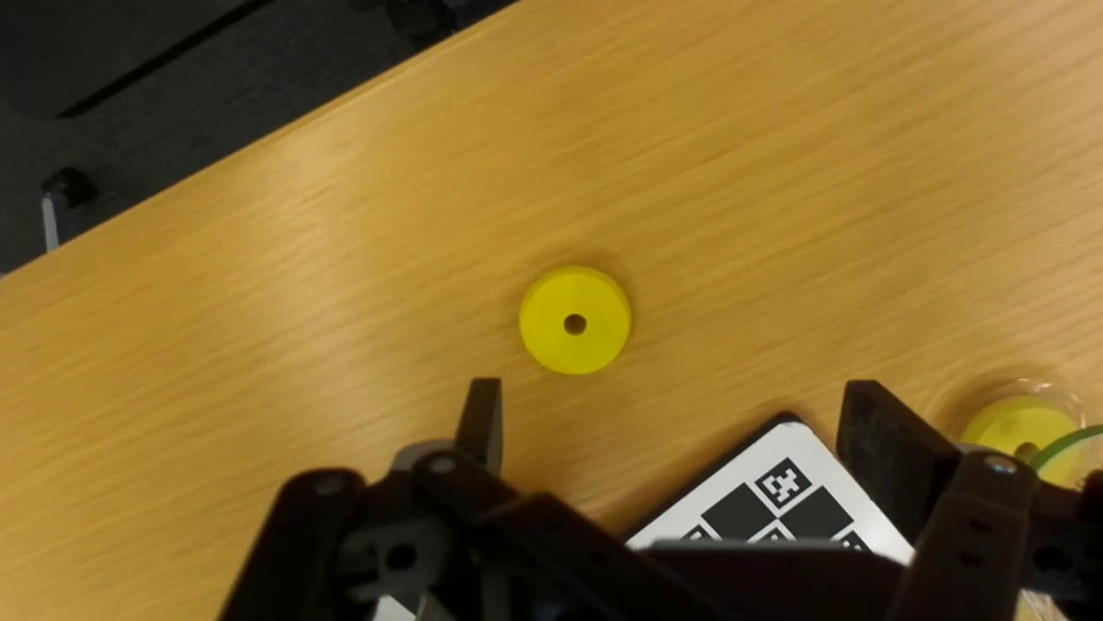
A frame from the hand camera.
(1) Do you know how wide the yellow circle seen at (x=553, y=321) is? No need to be exact.
Solution: 4 cm or so.
(2) If I'm looking through this camera, how far away is the yellow circle seen at (x=553, y=321)? No need to be exact.
Solution: Roughly 20 cm from the viewpoint.
